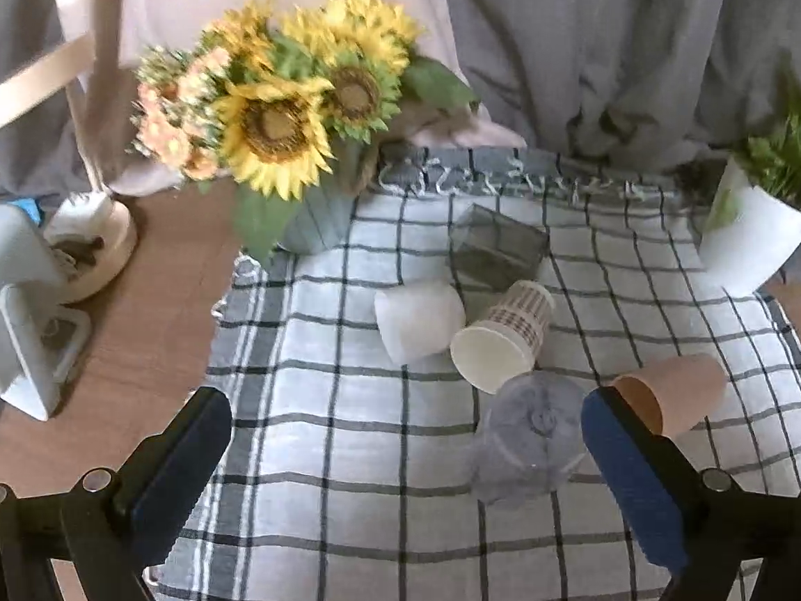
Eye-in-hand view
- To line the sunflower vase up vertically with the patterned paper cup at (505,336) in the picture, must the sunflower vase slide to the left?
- no
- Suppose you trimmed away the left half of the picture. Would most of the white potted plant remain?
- yes
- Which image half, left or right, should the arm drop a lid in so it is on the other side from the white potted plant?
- left
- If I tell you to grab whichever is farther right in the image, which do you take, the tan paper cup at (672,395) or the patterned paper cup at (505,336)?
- the tan paper cup
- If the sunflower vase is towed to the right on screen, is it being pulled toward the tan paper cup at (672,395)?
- yes
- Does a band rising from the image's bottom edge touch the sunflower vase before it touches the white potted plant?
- no
